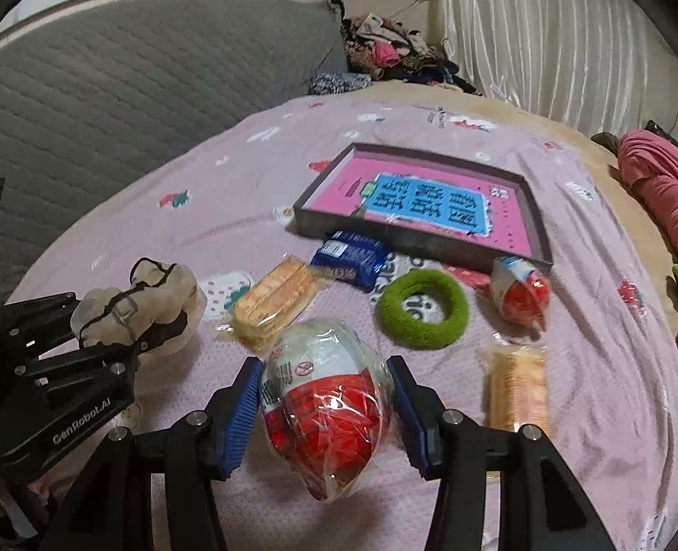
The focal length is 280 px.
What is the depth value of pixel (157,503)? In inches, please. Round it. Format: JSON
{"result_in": 4}

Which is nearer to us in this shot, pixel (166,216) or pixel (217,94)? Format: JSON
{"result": "pixel (166,216)"}

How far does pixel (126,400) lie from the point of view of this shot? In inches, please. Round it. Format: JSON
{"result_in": 3}

